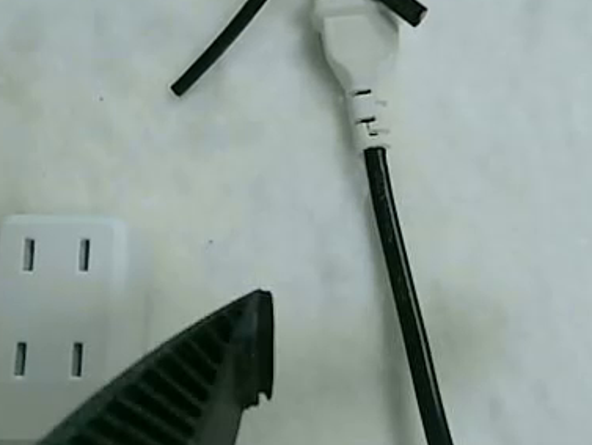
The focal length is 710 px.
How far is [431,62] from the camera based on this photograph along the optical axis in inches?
7.17

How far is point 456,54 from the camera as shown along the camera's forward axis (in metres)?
0.18

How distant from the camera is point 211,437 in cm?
10.4

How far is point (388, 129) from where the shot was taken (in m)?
0.17

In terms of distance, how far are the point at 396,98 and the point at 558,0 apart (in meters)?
0.05

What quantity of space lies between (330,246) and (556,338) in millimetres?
56

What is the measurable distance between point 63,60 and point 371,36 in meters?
0.08

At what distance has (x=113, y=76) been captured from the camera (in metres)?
0.18

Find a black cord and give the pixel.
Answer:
[379,184]

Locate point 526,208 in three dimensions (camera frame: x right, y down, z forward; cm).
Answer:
(5.6, -0.3, 17.2)

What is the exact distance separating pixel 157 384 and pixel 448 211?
9.2cm

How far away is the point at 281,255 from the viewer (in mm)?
172

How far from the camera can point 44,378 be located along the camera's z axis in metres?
0.15

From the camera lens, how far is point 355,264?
17.1 centimetres

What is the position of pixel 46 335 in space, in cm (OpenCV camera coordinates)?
(-5.2, 2.3, 14.8)
